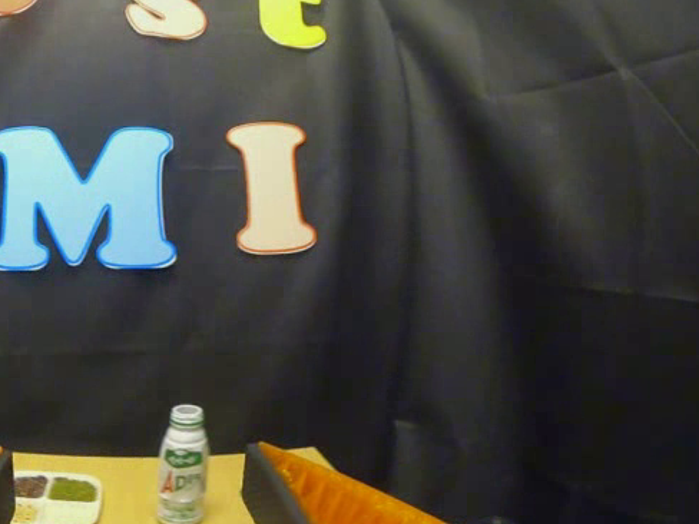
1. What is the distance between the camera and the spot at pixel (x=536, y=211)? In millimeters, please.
The spot at pixel (x=536, y=211) sits about 808 millimeters away.
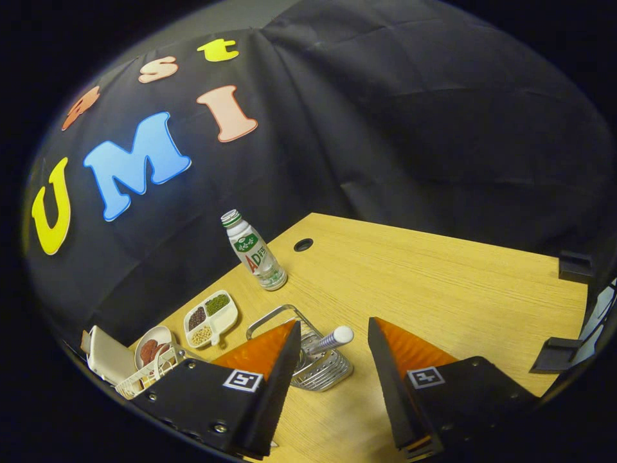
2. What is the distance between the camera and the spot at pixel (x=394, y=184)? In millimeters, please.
The spot at pixel (x=394, y=184) sits about 720 millimeters away.
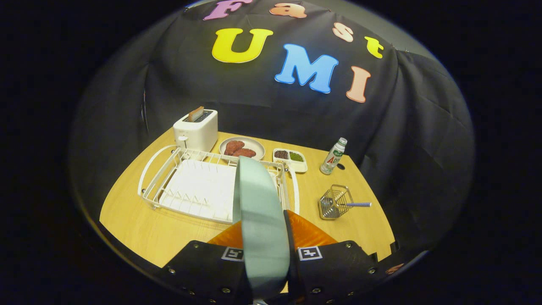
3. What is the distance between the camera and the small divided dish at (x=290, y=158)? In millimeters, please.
The small divided dish at (x=290, y=158) sits about 652 millimeters away.
